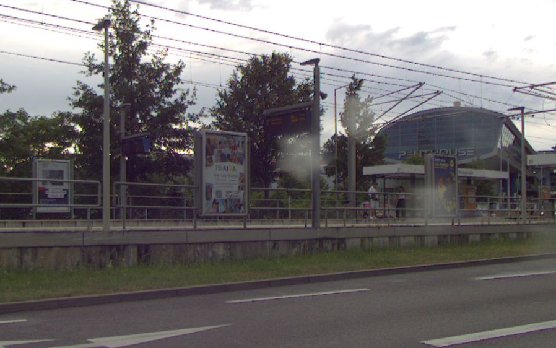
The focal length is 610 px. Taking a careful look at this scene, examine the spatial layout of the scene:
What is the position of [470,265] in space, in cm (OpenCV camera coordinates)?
(434, 204, 1472)

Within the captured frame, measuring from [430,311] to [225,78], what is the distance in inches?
1554

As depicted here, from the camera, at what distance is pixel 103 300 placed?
8.50 m

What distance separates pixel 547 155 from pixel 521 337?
21.6 meters

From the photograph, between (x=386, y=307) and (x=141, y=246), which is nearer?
(x=386, y=307)

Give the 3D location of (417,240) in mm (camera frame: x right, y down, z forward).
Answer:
(4022, 1892, 18631)

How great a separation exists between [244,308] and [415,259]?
7.14 metres

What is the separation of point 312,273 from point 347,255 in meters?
2.87

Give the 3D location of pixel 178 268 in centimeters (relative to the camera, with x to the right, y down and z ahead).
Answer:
(-183, 166, 1096)

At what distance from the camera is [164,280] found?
32.0ft

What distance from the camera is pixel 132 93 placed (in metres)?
37.1

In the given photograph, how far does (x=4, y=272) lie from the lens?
372 inches

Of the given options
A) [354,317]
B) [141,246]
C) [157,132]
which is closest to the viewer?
[354,317]

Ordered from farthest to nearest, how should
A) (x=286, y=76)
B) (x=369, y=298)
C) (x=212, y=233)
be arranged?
(x=286, y=76)
(x=212, y=233)
(x=369, y=298)

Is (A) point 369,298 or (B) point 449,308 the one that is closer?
(B) point 449,308

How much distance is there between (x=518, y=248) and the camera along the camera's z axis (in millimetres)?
18273

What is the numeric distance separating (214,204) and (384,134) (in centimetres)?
4521

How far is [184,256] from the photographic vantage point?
1240cm

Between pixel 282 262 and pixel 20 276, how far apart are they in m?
5.56

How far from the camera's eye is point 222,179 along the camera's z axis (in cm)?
1375

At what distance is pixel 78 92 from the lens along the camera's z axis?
36.1m

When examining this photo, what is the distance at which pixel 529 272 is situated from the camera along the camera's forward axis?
1372 cm

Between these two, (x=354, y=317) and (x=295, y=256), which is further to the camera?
(x=295, y=256)
